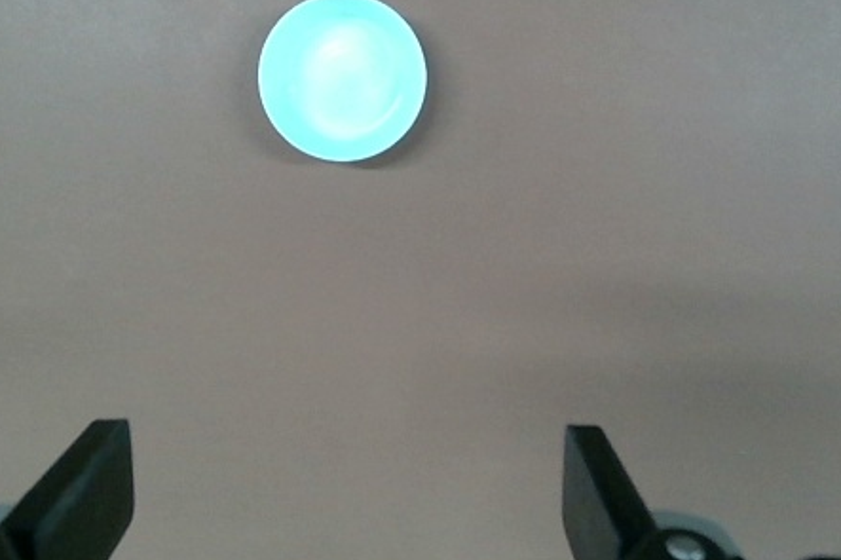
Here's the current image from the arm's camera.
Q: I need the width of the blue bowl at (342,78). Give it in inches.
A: 4.9 inches.
